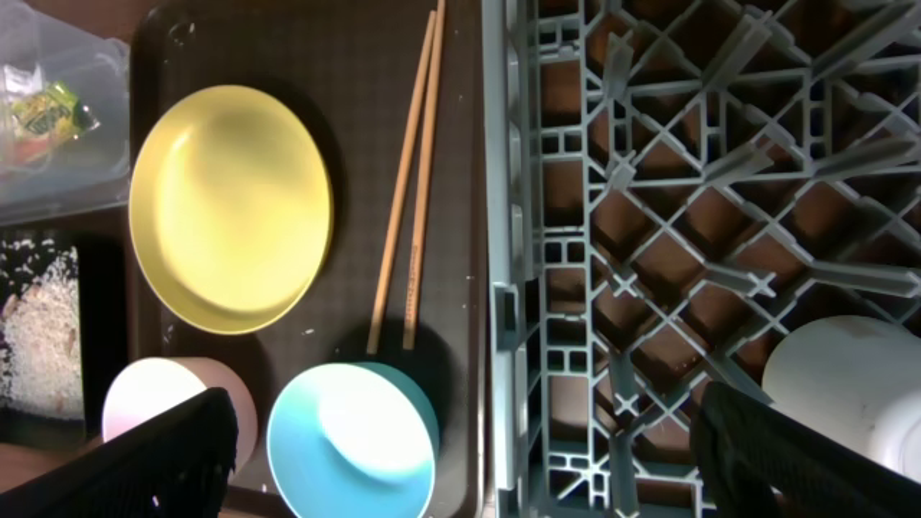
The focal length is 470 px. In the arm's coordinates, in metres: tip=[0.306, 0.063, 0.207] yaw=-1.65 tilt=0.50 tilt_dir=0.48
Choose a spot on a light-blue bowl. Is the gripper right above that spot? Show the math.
Light-blue bowl: pixel (353, 423)
Going straight down, the gripper lands at: (550, 310)
Error right in the image ≈ -0.141 m
Error up in the image ≈ -0.089 m
Image right, in the arm's axes = (cos(yaw), sin(yaw)) = (cos(-1.65), sin(-1.65)) = (-0.079, -0.997)
Image up, in the arm's axes = (-sin(yaw), cos(yaw)) = (0.997, -0.079)
Move = error right · image right + error up · image up = -0.141 · (-0.079, -0.997) + (-0.089) · (0.997, -0.079) = (-0.078, 0.148) m
Target = tip + move = (0.306, 0.063) + (-0.078, 0.148) = (0.228, 0.211) m
Length of the move = √((-0.078)² + 0.148²) = 0.167 m
Lined up (within 0.02 m)? 0.167 ≥ 0.02, so no
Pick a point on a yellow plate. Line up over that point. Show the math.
Yellow plate: pixel (232, 199)
Going straight down, the gripper lands at: (550, 310)
Error right in the image ≈ -0.246 m
Error up in the image ≈ 0.078 m
Image right, in the arm's axes = (cos(yaw), sin(yaw)) = (cos(-1.65), sin(-1.65)) = (-0.079, -0.997)
Image up, in the arm's axes = (-sin(yaw), cos(yaw)) = (0.997, -0.079)
Move = error right · image right + error up · image up = -0.246 · (-0.079, -0.997) + 0.078 · (0.997, -0.079) = (0.097, 0.239) m
Target = tip + move = (0.306, 0.063) + (0.097, 0.239) = (0.403, 0.302) m
Length of the move = √(0.097² + 0.239²) = 0.258 m
Already lined up (within 0.02 m)? 0.258 ≥ 0.02, so no
